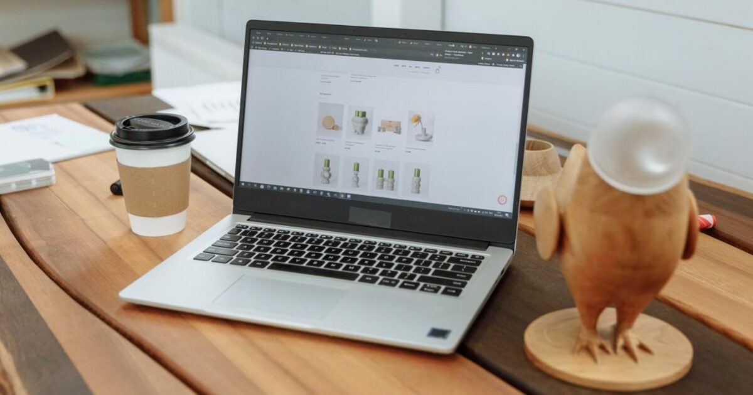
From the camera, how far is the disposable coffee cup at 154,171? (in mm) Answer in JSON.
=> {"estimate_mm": 1294}
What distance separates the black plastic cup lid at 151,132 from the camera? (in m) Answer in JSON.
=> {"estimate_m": 1.278}
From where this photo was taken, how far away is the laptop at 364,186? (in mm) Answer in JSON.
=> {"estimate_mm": 1295}
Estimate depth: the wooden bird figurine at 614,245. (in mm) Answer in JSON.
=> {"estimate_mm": 1004}
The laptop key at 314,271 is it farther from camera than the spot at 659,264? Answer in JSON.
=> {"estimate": true}
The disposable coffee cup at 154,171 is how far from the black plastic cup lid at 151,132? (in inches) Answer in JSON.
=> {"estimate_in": 1.7}
